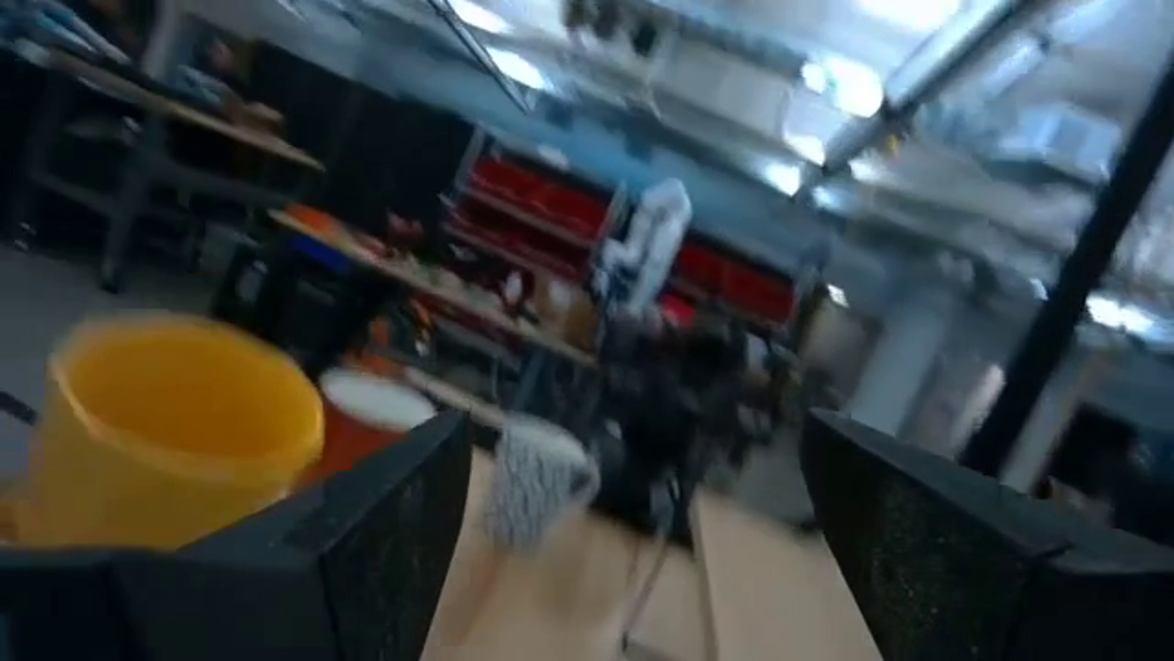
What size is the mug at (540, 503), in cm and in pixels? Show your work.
Physical span: about 12.5 cm
Edge pixels: (532, 548), (555, 426)
Apparent span = sqrt((555 - 532)^2 + (548 - 426)^2) = 124 px
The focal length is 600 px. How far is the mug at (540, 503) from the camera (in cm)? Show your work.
Distance from the camera = focal length * physical span / apparent span = 600 * 12.5 / 124 = 60.5 cm
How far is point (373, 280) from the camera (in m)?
2.932
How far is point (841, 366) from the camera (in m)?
4.358
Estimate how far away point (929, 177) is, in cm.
405.0
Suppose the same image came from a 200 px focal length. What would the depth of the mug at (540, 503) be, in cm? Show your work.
Distance from the camera = focal length * physical span / apparent span = 200 * 12.5 / 124 = 20.2 cm
